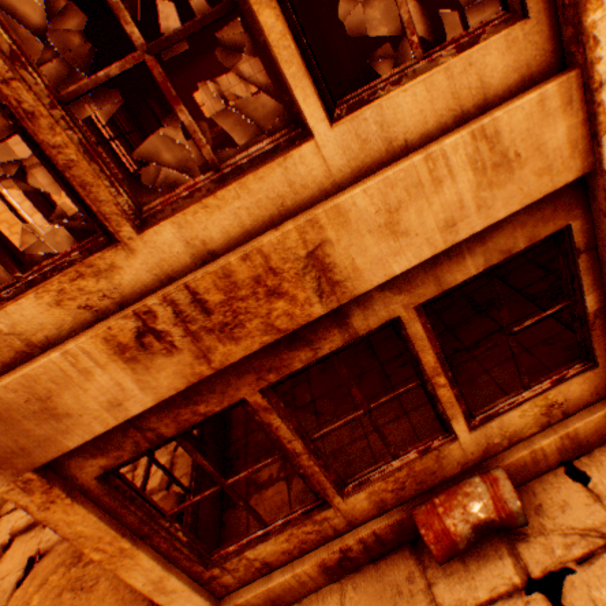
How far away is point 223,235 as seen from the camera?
116 inches

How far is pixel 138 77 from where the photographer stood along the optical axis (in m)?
14.2

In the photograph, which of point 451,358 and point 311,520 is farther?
point 451,358

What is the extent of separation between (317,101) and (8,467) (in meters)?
3.31

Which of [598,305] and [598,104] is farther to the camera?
[598,305]

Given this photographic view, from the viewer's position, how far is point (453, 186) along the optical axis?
2849 millimetres

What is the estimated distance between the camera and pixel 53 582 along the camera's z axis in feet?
19.2

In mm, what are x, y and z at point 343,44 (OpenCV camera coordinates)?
(937, -5608, 9682)

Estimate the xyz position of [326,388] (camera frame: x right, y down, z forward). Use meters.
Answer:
(0.39, 1.27, 6.42)

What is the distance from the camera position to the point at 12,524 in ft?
27.7

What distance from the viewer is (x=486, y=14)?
8.43 meters

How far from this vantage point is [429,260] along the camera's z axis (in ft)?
10.5

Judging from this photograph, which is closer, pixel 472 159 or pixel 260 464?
pixel 472 159

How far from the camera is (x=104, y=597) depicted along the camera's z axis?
17.1 ft

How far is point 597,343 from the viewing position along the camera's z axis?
372cm

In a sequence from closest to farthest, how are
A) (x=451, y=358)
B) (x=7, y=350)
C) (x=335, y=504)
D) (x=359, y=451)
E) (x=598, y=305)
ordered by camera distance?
(x=7, y=350) < (x=598, y=305) < (x=335, y=504) < (x=359, y=451) < (x=451, y=358)

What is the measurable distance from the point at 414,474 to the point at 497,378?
1.65m

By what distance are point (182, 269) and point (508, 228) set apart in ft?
7.75

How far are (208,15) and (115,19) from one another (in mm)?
6665

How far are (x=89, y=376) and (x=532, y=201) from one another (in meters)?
3.30

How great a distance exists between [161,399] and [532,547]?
3440 millimetres

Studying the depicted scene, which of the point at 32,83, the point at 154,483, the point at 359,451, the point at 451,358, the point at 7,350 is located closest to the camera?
the point at 32,83

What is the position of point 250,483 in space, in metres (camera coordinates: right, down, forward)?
(-0.64, 2.33, 5.62)
